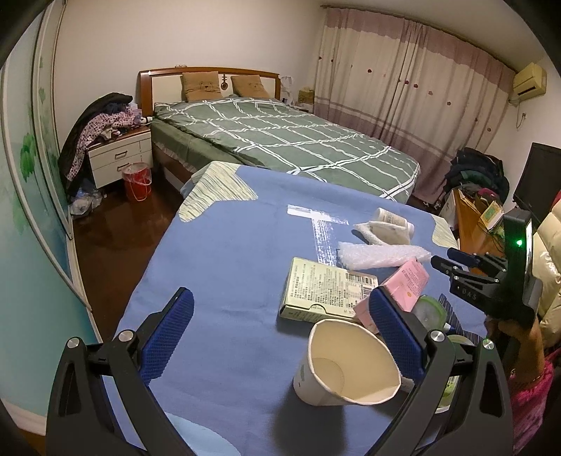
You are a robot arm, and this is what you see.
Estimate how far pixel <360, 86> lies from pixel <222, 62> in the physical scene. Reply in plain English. roughly 1.90 m
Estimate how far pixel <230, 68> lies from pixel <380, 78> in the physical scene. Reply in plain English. Around 1.99 m.
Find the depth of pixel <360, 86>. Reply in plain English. Looks like 2.41 m.
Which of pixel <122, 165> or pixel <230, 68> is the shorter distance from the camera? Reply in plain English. pixel <122, 165>
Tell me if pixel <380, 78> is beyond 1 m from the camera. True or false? True
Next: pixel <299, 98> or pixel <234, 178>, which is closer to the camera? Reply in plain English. Pixel <234, 178> is closer to the camera.
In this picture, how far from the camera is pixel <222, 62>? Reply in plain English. Estimated at 1.85 m.
